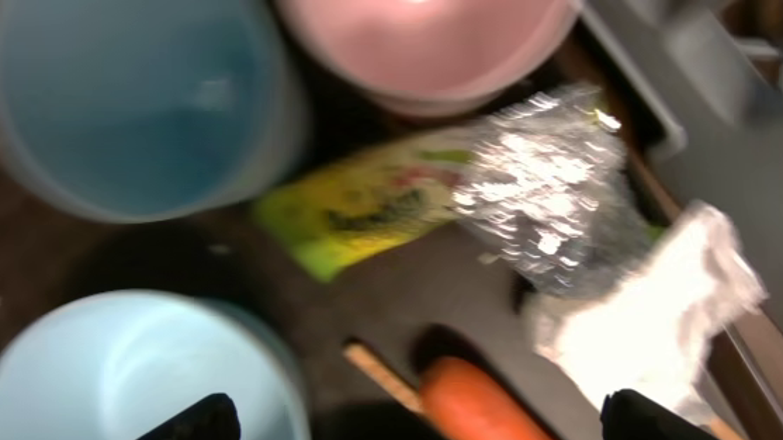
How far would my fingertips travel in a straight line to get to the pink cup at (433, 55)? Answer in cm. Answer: 15.3
